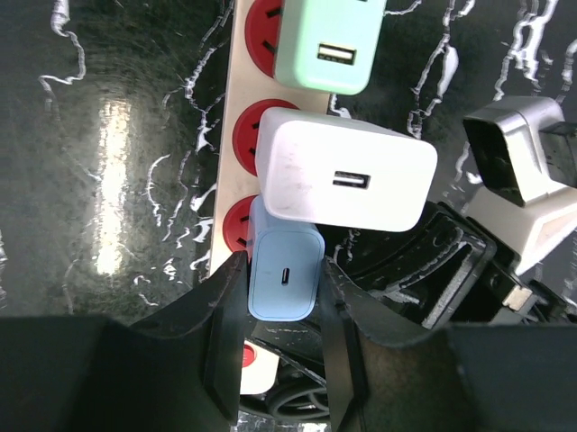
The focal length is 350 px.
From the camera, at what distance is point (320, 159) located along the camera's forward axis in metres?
0.110

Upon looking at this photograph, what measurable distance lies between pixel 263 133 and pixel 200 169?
0.066 meters

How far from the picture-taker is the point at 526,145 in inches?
5.51

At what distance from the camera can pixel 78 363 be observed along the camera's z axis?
0.110 ft

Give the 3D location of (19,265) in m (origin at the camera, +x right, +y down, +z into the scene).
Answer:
(-0.143, 0.025, 0.183)

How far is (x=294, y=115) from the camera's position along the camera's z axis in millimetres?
124

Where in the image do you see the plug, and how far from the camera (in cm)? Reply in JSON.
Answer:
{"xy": [284, 274], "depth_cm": 13.7}

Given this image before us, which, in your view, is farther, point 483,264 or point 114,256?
point 114,256

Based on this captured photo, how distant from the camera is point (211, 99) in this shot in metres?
0.178

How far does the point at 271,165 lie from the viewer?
0.111 m

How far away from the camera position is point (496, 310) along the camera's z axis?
0.449 ft

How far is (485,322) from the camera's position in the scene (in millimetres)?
143

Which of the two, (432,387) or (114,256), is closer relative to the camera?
(432,387)

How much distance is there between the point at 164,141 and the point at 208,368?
13.6cm

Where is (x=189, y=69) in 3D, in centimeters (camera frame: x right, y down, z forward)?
(-4.9, -7.3, 17.1)

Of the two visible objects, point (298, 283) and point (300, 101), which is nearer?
point (298, 283)

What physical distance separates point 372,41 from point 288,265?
8.4 cm

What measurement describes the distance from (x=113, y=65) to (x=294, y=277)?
0.129m

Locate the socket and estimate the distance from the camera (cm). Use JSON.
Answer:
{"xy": [245, 138], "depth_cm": 16.3}

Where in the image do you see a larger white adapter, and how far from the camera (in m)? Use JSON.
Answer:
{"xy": [343, 180], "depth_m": 0.114}
